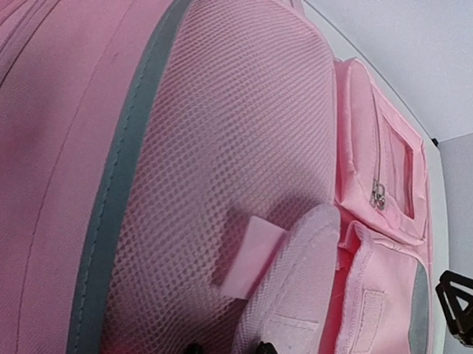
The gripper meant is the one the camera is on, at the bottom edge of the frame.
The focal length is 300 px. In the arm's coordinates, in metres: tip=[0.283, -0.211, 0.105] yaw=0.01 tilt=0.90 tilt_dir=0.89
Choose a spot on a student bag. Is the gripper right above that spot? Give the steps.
Student bag: pixel (224, 130)
Going straight down, the gripper lands at: (234, 353)
Error right in the picture ~ -0.005 m
Error up in the picture ~ 0.078 m
Picture right, in the arm's axes = (cos(yaw), sin(yaw)) = (cos(0.01), sin(0.01)) = (1.000, 0.010)
Picture up, in the arm's axes = (-sin(yaw), cos(yaw)) = (-0.010, 1.000)
Move = error right * picture right + error up * picture up = -0.005 * (1.000, 0.010) + 0.078 * (-0.010, 1.000) = (-0.006, 0.078) m
Goal = tip + move = (0.283, -0.211) + (-0.006, 0.078) = (0.277, -0.133) m
Distance to move = sqrt((-0.006)**2 + 0.078**2) = 0.078 m
Lined up (within 0.02 m)? 0.078 >= 0.02, so no
